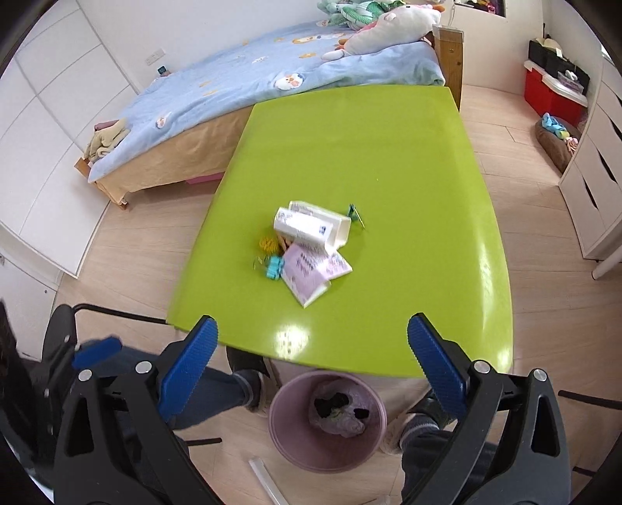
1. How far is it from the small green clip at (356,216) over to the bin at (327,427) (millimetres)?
497
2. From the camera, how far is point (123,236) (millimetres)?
1167
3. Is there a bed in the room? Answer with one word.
Yes
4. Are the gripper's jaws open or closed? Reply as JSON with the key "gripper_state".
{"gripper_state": "open"}
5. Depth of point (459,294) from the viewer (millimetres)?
219
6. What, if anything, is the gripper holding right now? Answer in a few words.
Nothing, it's empty
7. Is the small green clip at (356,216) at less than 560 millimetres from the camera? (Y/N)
Y
